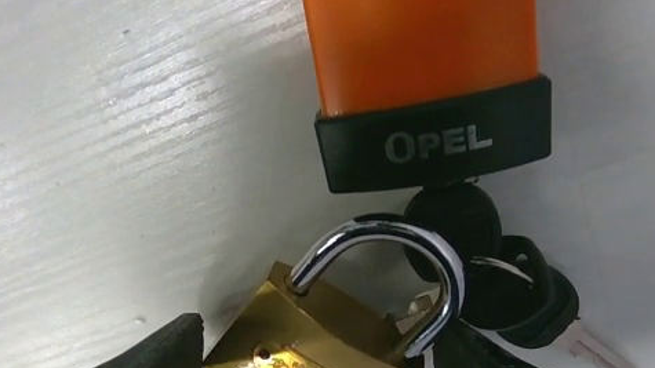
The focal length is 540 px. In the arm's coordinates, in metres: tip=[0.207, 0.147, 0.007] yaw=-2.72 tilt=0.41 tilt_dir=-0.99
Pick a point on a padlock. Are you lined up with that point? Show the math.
Padlock: at (308, 359)
Spot straight below the gripper: (318, 325)
Gap right in the picture ≈ -0.001 m
Gap up in the picture ≈ 0.001 m
Picture right, in the arm's axes = (cos(yaw), sin(yaw)) = (cos(-2.72), sin(-2.72)) = (-0.912, -0.409)
Picture up, in the arm's axes = (-sin(yaw), cos(yaw)) = (0.409, -0.912)
Move = gap right * picture right + gap up * picture up = -0.001 * (-0.912, -0.409) + 0.001 * (0.409, -0.912) = (0.001, -0.001) m
Target = tip + move = (0.207, 0.147) + (0.001, -0.001) = (0.208, 0.146) m
Length of the move = sqrt(0.001^2 + (-0.001)^2) = 0.001 m
Lined up (within 0.02 m)? 0.001 < 0.02, so yes
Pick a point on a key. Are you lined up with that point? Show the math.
Key: at (556, 327)
Spot straight below the gripper: (318, 325)
Gap right in the picture ≈ 0.063 m
Gap up in the picture ≈ 0.004 m
Picture right, in the arm's axes = (cos(yaw), sin(yaw)) = (cos(-2.72), sin(-2.72)) = (-0.912, -0.409)
Picture up, in the arm's axes = (-sin(yaw), cos(yaw)) = (0.409, -0.912)
Move = gap right * picture right + gap up * picture up = 0.063 * (-0.912, -0.409) + 0.004 * (0.409, -0.912) = (-0.056, -0.029) m
Target = tip + move = (0.207, 0.147) + (-0.056, -0.029) = (0.151, 0.118) m
Length of the move = sqrt((-0.056)^2 + (-0.029)^2) = 0.063 m
Lined up (within 0.02 m)? 0.063 >= 0.02, so no
